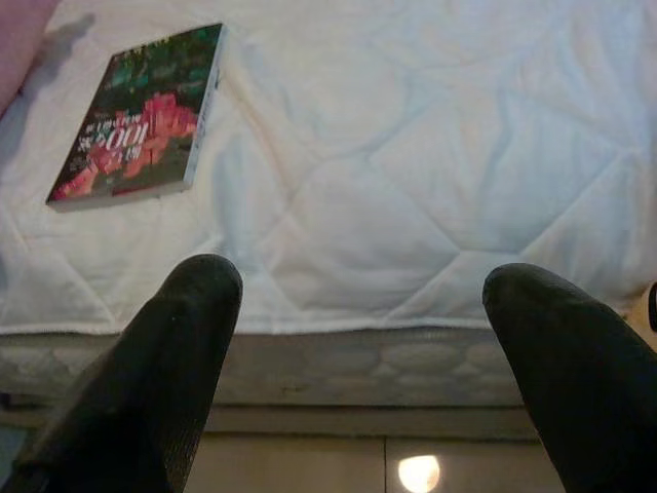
The distance from the camera to the book at (140, 113) is three hundred ninety millimetres.
The photo places the spot at pixel (434, 20) at a depth of three hundred forty-three millimetres.
Between the spot at pixel (511, 275) and the spot at pixel (368, 109), the greater distance from the camera belongs to the spot at pixel (368, 109).
The depth at the spot at pixel (469, 175) is two hundred seventy-five millimetres.
The estimated depth of the spot at pixel (51, 330) from the camera is three hundred seventy-eight millimetres.
